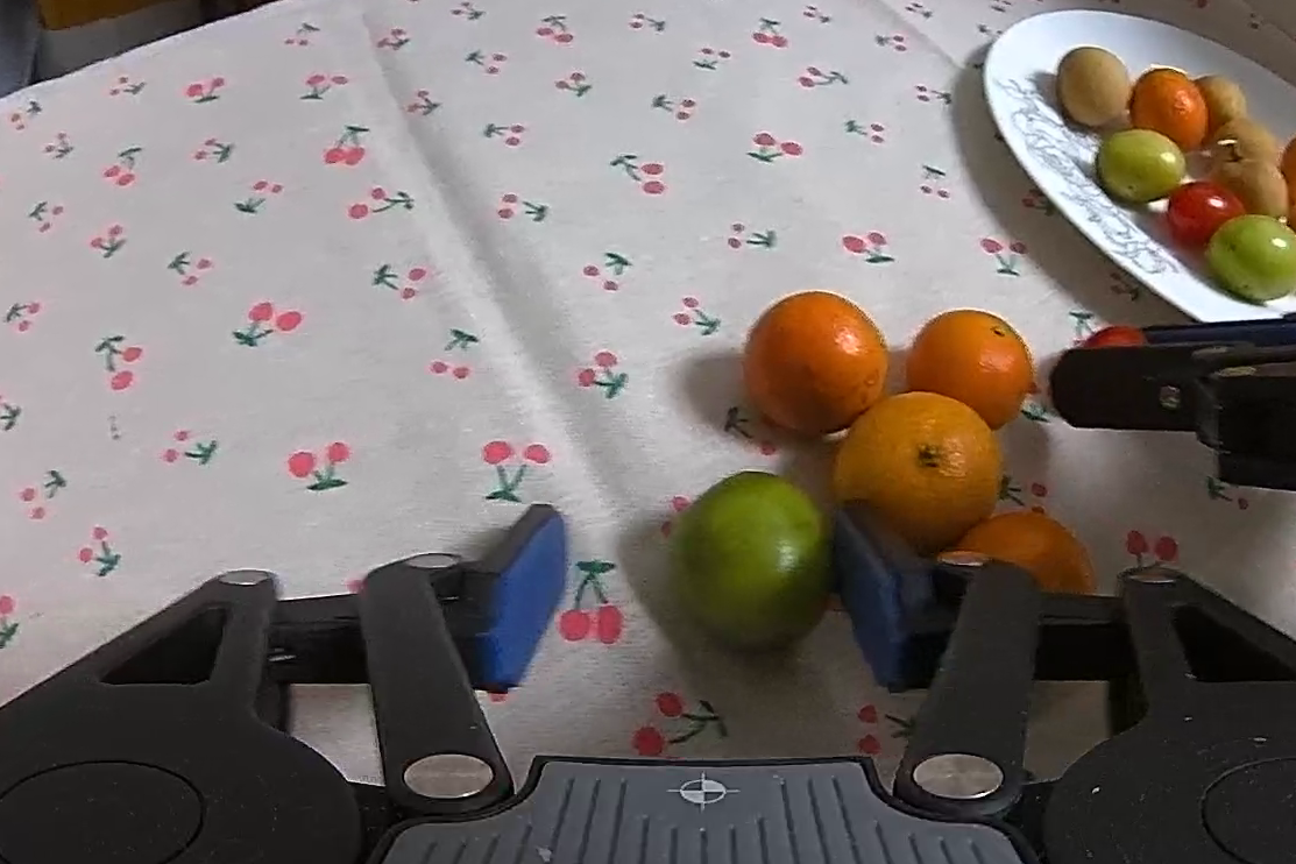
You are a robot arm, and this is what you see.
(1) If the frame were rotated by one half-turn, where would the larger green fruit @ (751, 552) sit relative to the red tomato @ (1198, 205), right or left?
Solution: right
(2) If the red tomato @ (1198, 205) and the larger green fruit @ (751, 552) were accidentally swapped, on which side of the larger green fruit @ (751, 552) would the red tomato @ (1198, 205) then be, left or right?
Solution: left
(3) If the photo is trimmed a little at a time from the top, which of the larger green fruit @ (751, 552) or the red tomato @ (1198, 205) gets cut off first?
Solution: the red tomato
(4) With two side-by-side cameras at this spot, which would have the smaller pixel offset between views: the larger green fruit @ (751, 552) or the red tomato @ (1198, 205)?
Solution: the red tomato
